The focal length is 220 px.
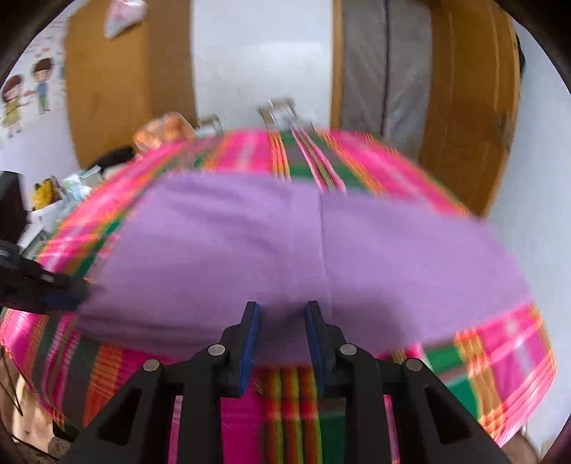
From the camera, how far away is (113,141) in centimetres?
87.7

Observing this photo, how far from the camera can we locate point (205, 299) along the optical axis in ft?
0.457

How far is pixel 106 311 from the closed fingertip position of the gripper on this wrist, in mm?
150

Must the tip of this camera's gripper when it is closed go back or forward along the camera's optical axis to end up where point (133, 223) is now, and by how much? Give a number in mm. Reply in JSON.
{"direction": "forward", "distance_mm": 79}

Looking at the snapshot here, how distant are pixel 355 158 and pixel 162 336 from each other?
49.7 cm

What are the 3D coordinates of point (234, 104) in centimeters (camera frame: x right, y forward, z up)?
(-34.2, 124.8, 101.9)

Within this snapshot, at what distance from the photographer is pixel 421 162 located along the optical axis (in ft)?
4.797

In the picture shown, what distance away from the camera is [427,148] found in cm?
133.1

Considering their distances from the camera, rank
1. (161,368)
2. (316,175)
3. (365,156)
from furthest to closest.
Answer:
(365,156) → (316,175) → (161,368)

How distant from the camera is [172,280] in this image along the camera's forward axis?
0.151 meters

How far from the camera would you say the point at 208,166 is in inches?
16.22

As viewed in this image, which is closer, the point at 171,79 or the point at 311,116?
the point at 171,79

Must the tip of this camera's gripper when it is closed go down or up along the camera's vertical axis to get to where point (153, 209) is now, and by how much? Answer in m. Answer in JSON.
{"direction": "up", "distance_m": 0.084}

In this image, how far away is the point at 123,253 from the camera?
176 millimetres

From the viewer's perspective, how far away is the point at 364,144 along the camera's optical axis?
590mm

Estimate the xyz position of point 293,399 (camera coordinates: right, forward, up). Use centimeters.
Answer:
(0.6, 10.9, -8.9)

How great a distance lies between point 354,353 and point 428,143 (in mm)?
1878

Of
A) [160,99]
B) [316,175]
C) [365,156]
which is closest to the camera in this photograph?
[316,175]

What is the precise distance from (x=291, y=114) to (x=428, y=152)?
1.102 meters

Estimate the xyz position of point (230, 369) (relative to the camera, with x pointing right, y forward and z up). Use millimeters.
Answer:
(-19, 69, -43)

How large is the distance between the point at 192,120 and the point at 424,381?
5.517 feet

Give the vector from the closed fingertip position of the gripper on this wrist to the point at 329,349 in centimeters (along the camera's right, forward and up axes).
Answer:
(1.7, -5.0, -0.3)

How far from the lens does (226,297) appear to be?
14.0 cm

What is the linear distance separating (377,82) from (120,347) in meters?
1.943

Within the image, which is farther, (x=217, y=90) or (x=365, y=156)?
(x=217, y=90)

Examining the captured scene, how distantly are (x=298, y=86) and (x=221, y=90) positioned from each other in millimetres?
531
